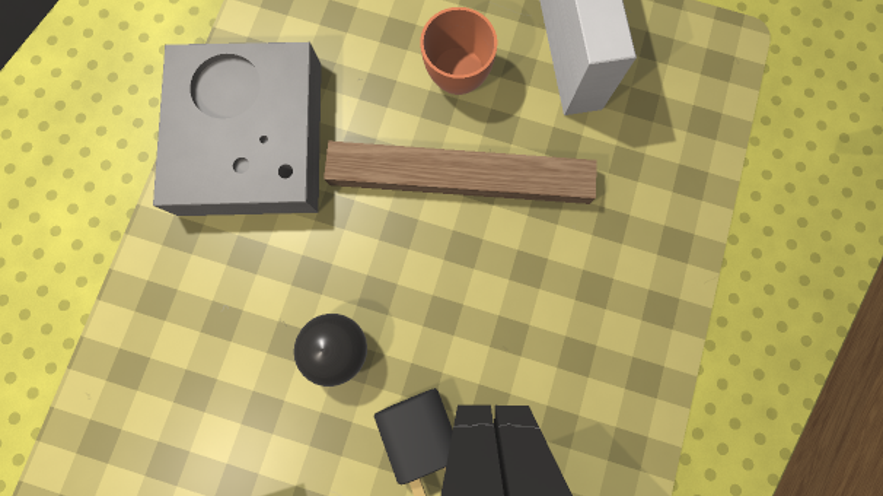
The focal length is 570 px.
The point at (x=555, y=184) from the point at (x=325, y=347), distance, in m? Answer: 0.176
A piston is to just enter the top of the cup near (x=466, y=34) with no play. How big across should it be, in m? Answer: 0.045
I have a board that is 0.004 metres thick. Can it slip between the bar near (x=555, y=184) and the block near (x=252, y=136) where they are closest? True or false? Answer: True.
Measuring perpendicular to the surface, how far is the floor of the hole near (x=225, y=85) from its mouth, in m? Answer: 0.006
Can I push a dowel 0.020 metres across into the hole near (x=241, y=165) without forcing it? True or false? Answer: False.
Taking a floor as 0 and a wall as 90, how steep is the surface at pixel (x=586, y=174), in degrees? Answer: 0
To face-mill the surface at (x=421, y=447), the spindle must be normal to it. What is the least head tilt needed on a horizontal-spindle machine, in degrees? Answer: 90
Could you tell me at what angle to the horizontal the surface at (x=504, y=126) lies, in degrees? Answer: 0
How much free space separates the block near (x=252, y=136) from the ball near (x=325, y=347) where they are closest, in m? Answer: 0.070
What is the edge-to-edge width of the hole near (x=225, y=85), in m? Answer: 0.045
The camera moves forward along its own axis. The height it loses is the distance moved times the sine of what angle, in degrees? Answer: 81
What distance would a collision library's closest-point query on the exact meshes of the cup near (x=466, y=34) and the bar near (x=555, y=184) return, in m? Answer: 0.039
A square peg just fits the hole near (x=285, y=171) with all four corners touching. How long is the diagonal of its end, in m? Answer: 0.009
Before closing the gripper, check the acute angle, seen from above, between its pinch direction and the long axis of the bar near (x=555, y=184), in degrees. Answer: 3
